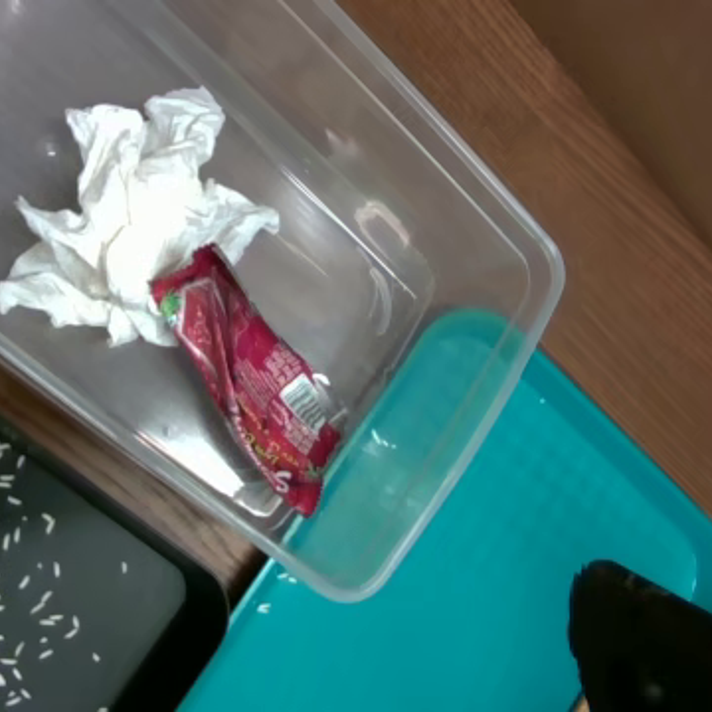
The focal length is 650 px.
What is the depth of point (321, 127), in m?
0.334
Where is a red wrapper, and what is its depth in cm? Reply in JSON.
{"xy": [258, 376], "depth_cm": 31.0}
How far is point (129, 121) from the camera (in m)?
0.283
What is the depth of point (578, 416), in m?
0.413
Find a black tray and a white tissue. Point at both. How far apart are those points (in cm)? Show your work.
Black tray: pixel (149, 610), depth ≈ 31.6 cm
White tissue: pixel (153, 214), depth ≈ 27.5 cm
Gap in the image plane ≈ 18.6 cm
Depth gap = 31.6 − 27.5 = 4.1 cm
Straight-line distance = √(gap in the image plane² + depth gap²) = √(18.6² + 4.1²) = 19.0 cm
